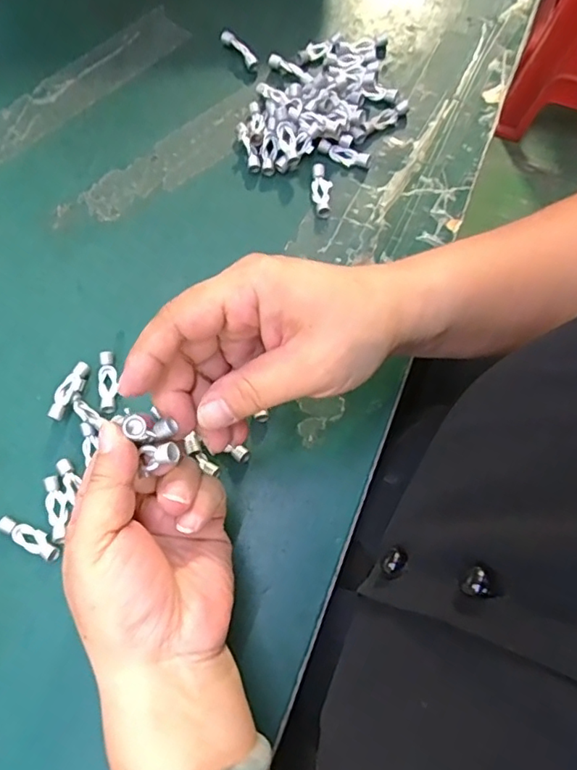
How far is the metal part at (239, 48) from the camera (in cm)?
40.3
